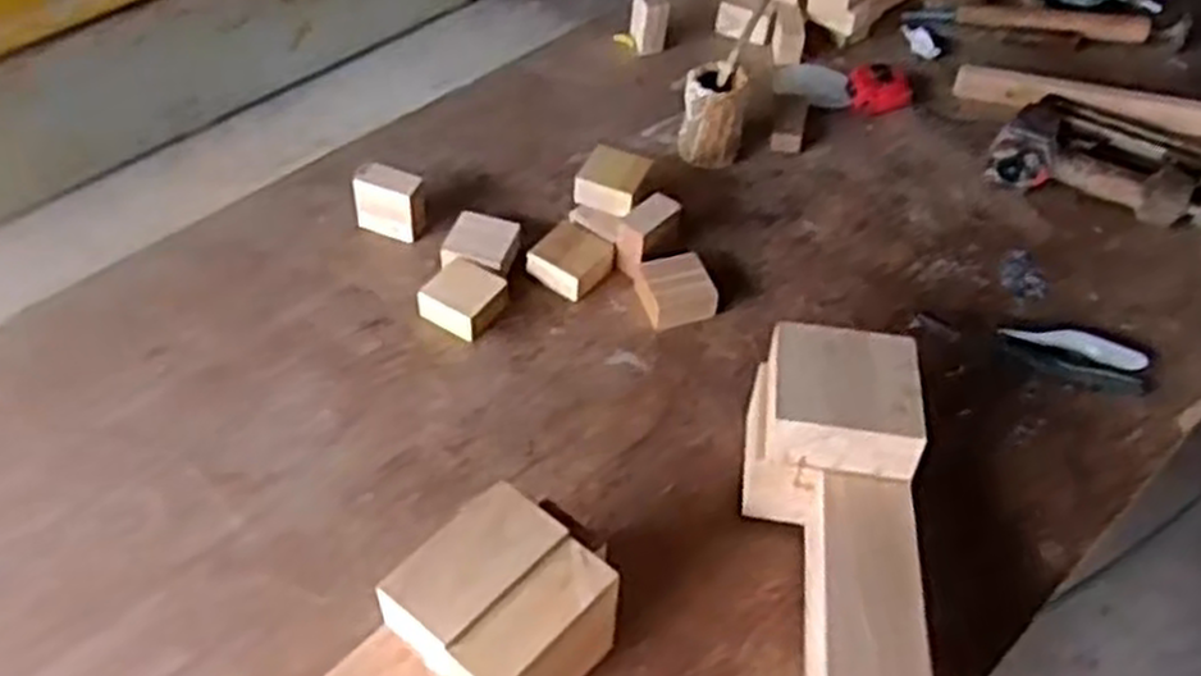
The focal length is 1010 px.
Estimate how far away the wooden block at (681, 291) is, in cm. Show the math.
Edge pixels: (638, 299), (713, 281)
True span: about 7.3 cm
Apparent span = sqrt((713 - 638)^2 + (299 - 281)^2) = 77 px
Distance from the camera = focal length * true span / apparent span = 1010 * 7.3 / 77 = 95.8 cm
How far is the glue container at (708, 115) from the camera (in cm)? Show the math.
Edge pixels: (719, 63), (705, 168)
True span: about 11.1 cm
Apparent span = sqrt((719 - 705)^2 + (168 - 63)^2) = 106 px
Distance from the camera = focal length * true span / apparent span = 1010 * 11.1 / 106 = 105.8 cm
